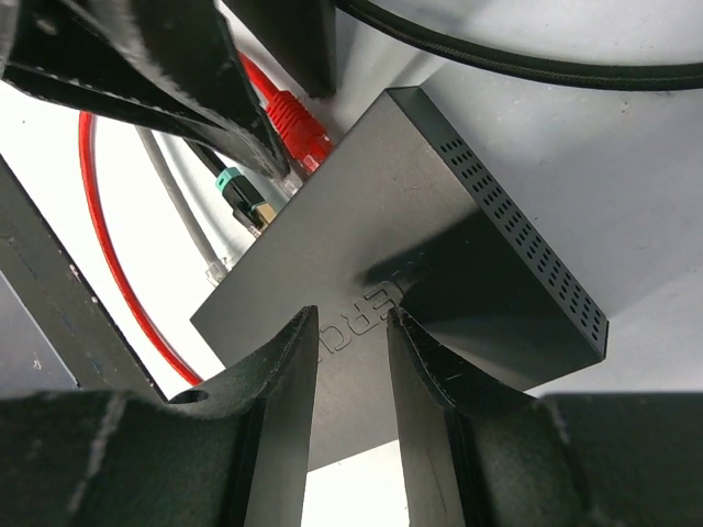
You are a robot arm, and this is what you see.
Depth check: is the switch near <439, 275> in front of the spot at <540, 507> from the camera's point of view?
No.
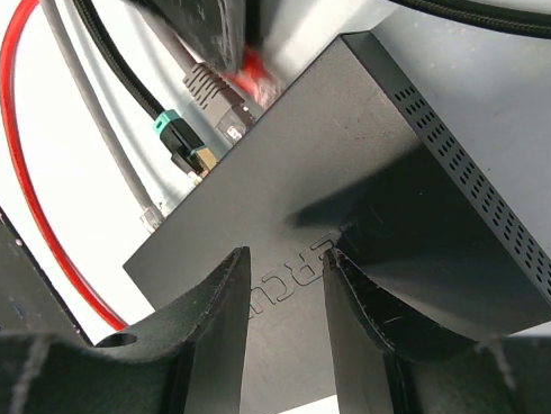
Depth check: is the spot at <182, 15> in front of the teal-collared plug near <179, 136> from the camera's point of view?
Yes.
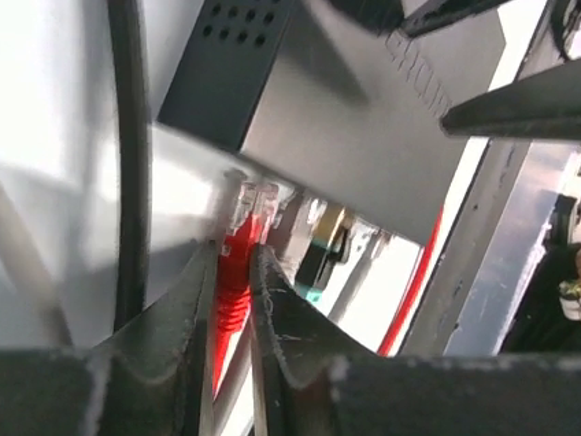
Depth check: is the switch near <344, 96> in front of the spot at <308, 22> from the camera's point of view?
No.
